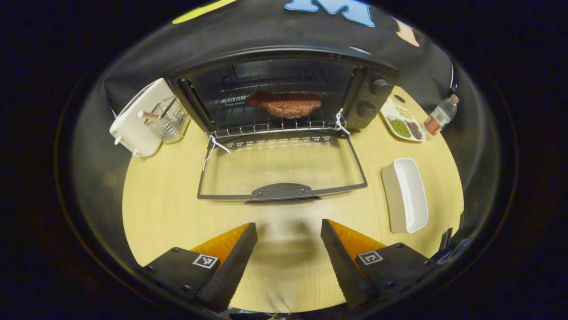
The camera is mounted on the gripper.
What distance separates the spot at x=311, y=159 from the camera in m? Round it. -> Estimated at 0.26m.
Camera distance of the spot at x=338, y=171 in m? Round it. -> Around 0.24m.
How far from the camera would you say the spot at x=349, y=110 is in m? Round it. -> That's 0.22m.
The spot at x=285, y=58 — depth in m? Round it. -> 0.13m, roughly.
